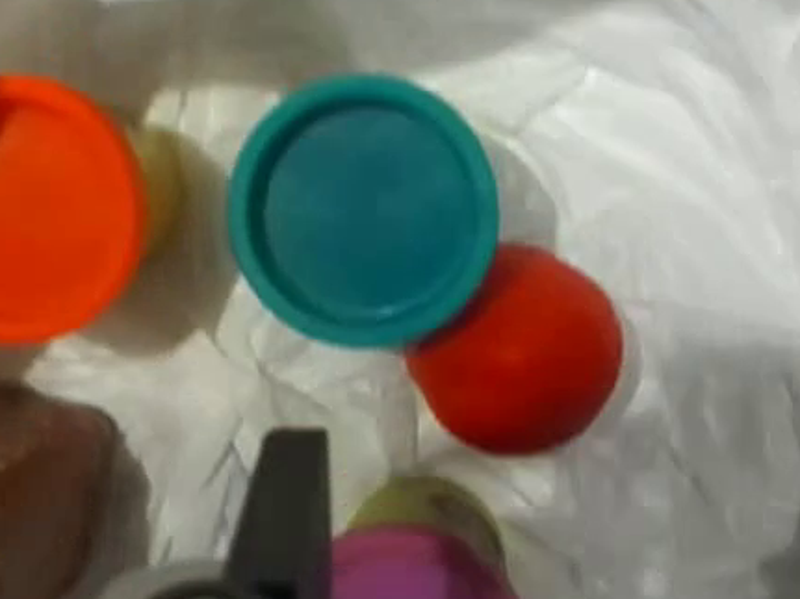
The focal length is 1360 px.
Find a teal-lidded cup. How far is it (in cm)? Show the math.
Pixel: (366, 212)
Edges: (363, 75), (363, 347)
Span in the image = 347 - 75 = 272 px
Physical span ~ 5.0 cm
Distance from the camera = focal length * physical span / span in the image = 1360 * 5.0 / 272 = 25.0 cm
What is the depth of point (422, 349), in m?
0.274
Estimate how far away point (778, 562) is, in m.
0.308
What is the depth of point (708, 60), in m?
0.288
